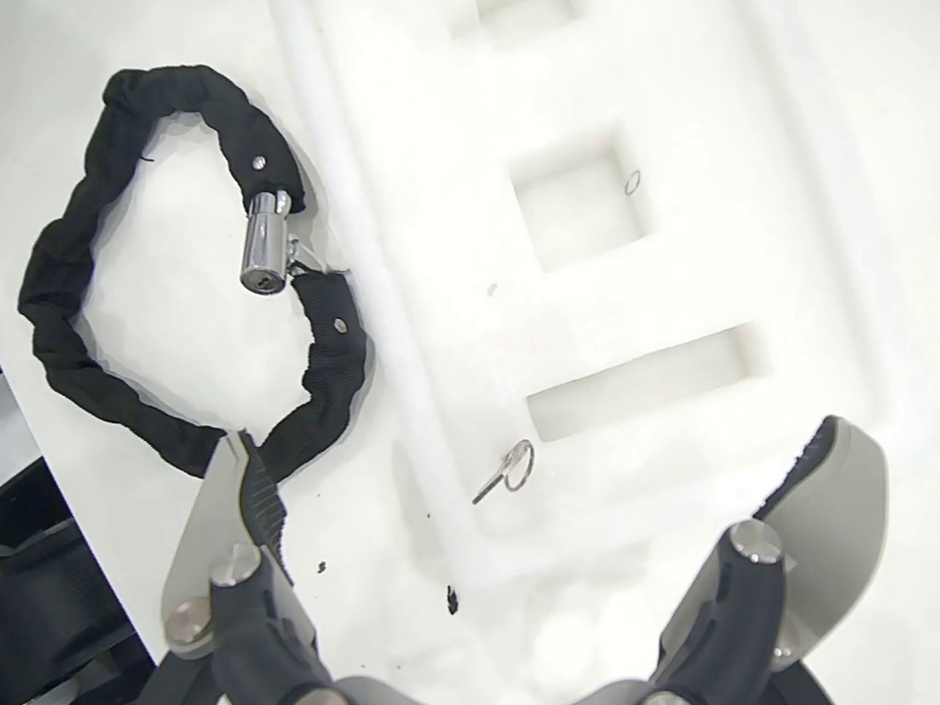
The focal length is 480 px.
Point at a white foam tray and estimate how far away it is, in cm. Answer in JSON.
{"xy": [488, 67], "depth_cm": 20.4}
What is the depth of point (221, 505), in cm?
9.8
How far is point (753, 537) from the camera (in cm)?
8.2
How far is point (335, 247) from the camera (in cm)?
24.7
